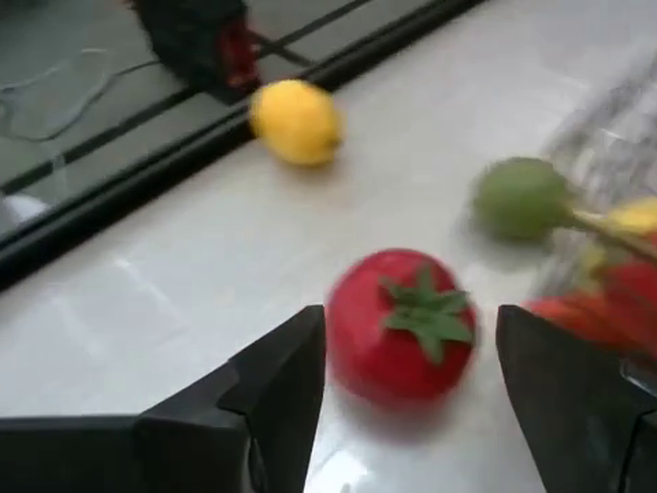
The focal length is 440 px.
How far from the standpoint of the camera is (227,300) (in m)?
0.255

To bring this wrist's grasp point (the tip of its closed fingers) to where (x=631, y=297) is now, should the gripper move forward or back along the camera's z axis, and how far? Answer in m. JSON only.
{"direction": "forward", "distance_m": 0.044}

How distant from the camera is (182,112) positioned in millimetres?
1778

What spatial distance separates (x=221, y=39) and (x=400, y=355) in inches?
65.04

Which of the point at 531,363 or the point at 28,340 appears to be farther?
the point at 28,340

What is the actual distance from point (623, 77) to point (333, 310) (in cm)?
36.8

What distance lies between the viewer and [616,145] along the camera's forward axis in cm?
31.7

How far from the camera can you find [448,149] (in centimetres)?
32.3

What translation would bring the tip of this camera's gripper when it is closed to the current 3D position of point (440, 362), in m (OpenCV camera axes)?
(0.021, 0.023, 0.053)

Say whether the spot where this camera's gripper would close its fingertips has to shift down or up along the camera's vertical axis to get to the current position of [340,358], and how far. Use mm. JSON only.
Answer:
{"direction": "down", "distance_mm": 25}

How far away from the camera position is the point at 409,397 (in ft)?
0.546

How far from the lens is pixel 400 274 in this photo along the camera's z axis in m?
0.174

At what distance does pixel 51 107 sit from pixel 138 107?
13.55 inches

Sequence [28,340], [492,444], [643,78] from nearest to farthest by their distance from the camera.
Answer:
[492,444], [28,340], [643,78]

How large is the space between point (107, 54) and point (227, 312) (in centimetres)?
224.8

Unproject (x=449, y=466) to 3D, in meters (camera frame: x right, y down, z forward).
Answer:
(0.055, 0.099, 0.194)

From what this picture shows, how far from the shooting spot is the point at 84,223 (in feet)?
0.928

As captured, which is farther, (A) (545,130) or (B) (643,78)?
(B) (643,78)

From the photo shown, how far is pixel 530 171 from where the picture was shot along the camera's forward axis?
245 millimetres

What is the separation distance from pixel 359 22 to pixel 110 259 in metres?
2.288

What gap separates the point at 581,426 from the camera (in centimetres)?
6.6

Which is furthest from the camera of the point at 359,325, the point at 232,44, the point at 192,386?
the point at 232,44

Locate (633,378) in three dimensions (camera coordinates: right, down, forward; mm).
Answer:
(46, 20, 63)

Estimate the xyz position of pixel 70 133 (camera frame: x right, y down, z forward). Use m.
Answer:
(-0.954, -0.419, 1.740)

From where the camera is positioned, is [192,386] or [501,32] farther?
[501,32]

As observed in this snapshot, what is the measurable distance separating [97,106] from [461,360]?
6.626ft

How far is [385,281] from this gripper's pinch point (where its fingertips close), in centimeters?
6.3
